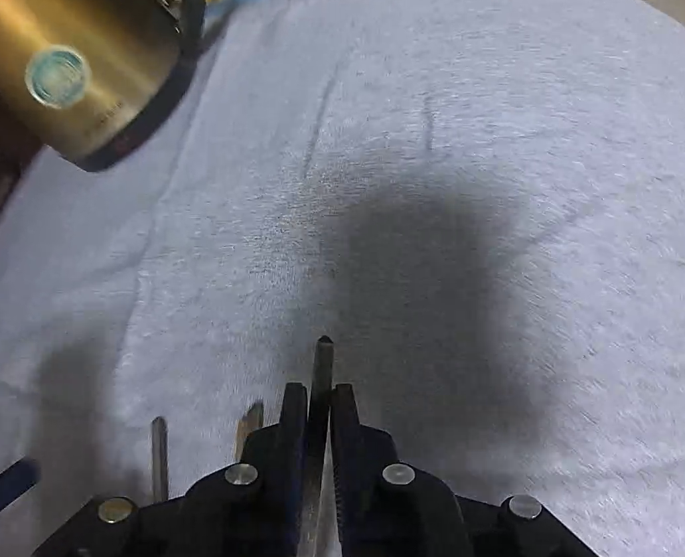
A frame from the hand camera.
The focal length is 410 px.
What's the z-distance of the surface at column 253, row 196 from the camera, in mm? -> Estimated at 218 millimetres.
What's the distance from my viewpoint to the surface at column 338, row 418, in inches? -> The depth is 4 inches.
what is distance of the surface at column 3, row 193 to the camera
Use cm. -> Close to 50 centimetres.
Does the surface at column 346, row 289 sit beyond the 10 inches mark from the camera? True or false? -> false
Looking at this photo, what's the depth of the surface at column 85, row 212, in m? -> It's about 0.28 metres away.
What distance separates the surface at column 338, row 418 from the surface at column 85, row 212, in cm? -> The distance is about 29 centimetres.
